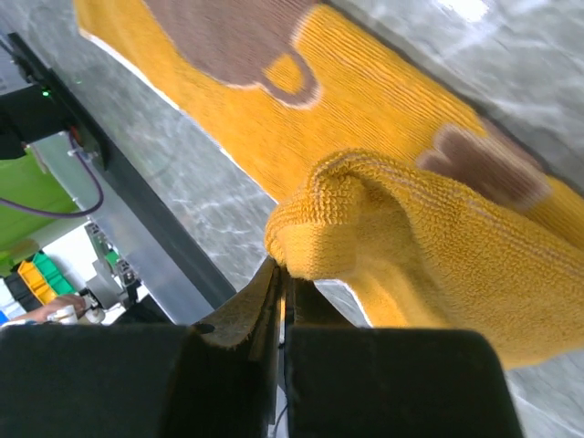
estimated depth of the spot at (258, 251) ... 31 cm.
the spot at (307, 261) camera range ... 10 cm.
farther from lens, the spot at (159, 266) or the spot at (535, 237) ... The spot at (159, 266).
